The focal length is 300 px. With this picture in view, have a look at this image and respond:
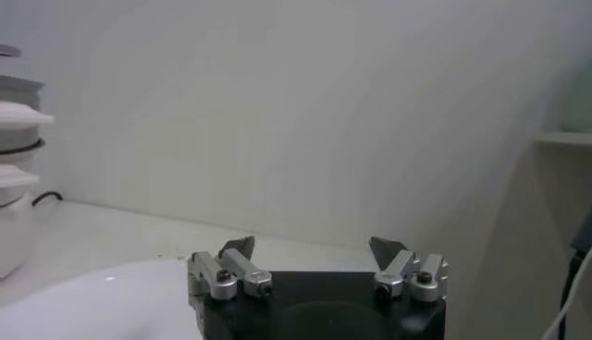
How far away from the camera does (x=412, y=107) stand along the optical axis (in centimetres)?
55.5

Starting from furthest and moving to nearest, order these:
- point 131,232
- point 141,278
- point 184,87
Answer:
point 184,87 > point 131,232 > point 141,278

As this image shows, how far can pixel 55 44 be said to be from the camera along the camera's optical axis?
1.814 ft

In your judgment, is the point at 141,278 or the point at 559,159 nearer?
the point at 141,278

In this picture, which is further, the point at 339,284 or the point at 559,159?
the point at 559,159

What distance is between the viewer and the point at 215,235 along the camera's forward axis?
1.827ft

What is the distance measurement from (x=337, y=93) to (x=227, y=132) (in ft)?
0.714

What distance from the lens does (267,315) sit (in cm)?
12.8

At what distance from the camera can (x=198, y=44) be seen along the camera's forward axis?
547 millimetres

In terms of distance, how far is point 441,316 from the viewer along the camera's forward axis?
13.6 centimetres

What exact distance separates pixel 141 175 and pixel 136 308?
12.99 inches

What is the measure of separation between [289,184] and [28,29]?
0.556 meters

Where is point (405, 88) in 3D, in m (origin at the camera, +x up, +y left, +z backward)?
(0.151, -0.193, -0.549)

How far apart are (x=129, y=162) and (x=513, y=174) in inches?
29.14

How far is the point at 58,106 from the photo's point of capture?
0.572 m

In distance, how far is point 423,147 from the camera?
56.8 cm

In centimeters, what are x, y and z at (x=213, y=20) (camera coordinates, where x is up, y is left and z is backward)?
(27.0, 15.4, -53.9)

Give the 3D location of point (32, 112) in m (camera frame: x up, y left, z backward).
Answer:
(0.056, 0.254, -0.286)

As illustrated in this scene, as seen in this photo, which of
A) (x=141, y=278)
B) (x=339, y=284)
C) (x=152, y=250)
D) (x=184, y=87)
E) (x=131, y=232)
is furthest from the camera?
(x=184, y=87)

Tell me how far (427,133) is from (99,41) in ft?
2.064

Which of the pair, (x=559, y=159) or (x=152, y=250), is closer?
(x=152, y=250)

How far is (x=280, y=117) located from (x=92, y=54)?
1.200ft

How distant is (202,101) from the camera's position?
564 mm
